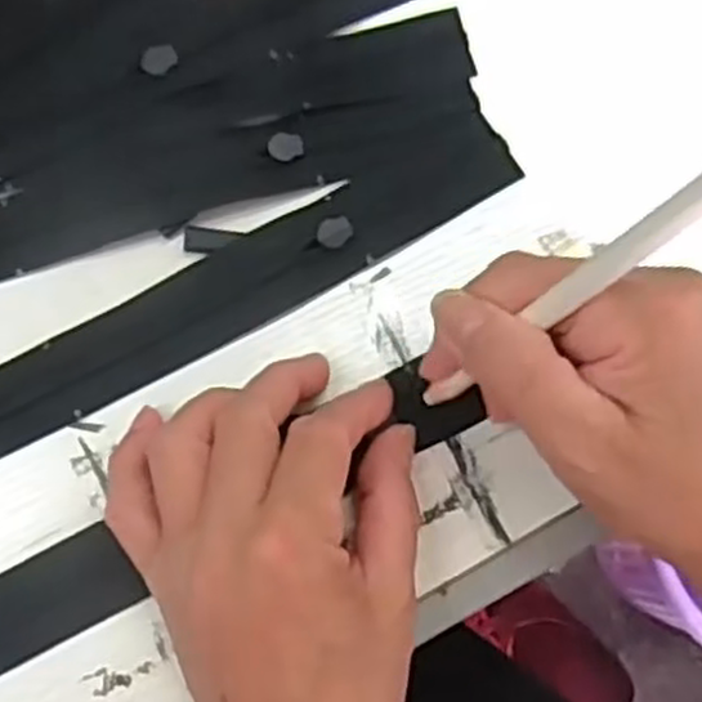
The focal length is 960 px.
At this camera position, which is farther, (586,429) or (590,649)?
(590,649)

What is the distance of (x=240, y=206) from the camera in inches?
13.74

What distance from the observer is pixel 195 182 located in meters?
0.350

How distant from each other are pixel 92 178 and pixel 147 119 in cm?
3.0

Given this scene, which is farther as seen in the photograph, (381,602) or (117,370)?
(117,370)

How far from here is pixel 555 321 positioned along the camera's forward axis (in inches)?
11.22

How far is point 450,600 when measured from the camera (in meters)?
0.334

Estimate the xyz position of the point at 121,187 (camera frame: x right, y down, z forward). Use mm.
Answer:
(-84, -60, 349)

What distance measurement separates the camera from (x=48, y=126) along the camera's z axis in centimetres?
35.2

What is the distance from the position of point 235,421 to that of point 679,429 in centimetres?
12.8

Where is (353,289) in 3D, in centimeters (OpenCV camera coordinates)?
(0.0, -2.2, 35.1)

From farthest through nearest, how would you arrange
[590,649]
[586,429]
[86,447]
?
[590,649] → [86,447] → [586,429]

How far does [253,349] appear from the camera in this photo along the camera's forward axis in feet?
1.121

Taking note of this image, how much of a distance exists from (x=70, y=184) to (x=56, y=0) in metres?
0.073

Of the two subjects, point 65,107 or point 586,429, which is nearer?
point 586,429

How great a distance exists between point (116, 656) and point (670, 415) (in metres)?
0.192

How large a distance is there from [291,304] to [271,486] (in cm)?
8.6

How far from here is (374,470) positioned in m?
0.314

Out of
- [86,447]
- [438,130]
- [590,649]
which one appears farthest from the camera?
[590,649]

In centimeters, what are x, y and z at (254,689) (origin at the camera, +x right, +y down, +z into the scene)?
(-2.7, 9.6, 26.3)

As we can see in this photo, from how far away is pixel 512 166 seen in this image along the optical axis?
1.199ft

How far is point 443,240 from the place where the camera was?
0.359 meters

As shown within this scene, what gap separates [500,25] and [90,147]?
0.522 feet
